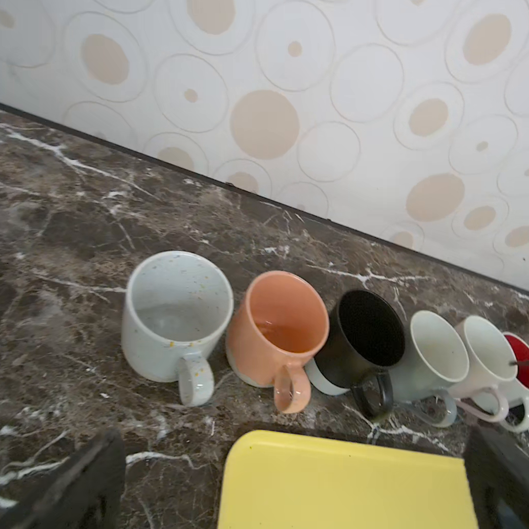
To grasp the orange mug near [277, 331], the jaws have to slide left.
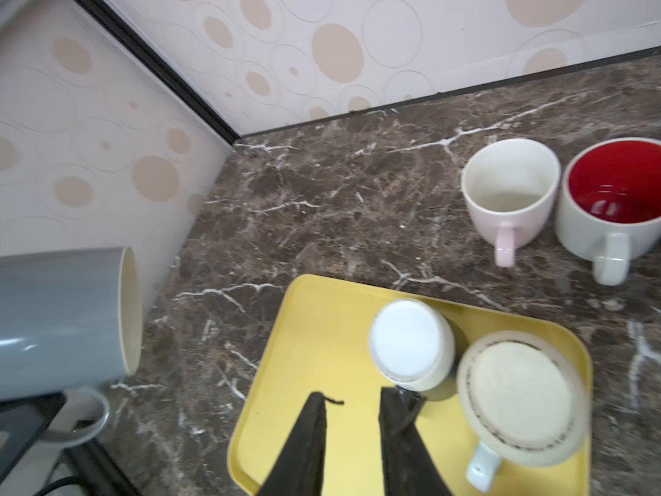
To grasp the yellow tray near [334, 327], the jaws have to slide left.
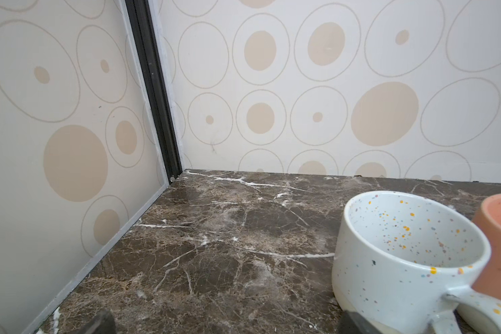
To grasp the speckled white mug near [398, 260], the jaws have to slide right.
